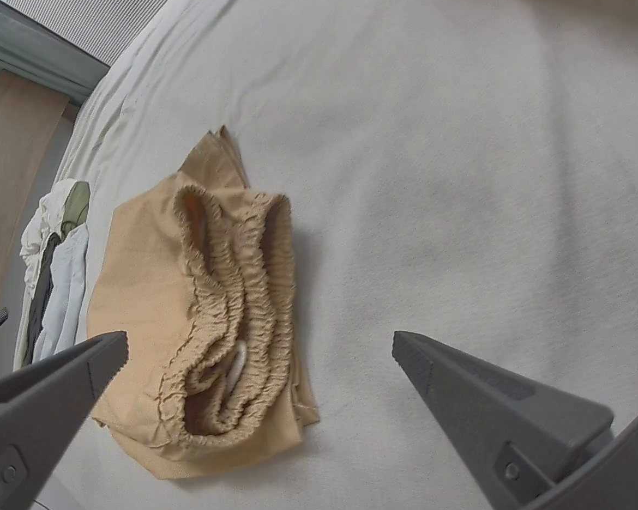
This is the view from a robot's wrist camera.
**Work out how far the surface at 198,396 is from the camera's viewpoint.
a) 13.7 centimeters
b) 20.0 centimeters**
a

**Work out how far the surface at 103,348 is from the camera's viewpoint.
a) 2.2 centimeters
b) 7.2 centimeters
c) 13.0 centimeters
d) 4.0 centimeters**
b

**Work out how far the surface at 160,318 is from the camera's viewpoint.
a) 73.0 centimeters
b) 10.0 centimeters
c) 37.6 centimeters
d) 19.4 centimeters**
d

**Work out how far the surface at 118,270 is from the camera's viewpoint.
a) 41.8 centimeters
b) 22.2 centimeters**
b

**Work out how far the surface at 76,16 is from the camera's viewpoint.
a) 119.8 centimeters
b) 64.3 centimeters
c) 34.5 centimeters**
b

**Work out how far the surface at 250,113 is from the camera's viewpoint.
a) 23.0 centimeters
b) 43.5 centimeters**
a

